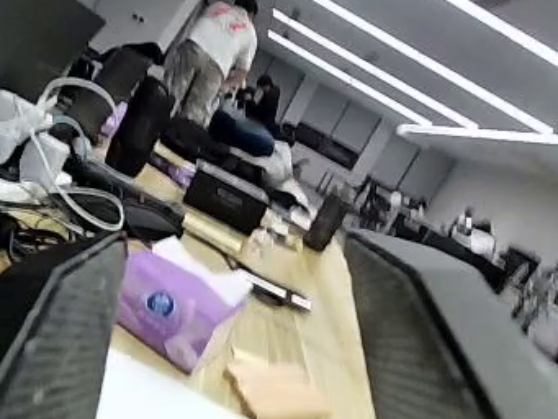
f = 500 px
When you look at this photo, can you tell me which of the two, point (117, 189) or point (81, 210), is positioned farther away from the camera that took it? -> Point (117, 189).
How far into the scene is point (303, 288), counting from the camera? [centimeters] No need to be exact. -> Roughly 95 cm.
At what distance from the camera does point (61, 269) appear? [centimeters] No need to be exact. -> Roughly 7 cm.
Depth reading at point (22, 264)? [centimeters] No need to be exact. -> Roughly 7 cm.
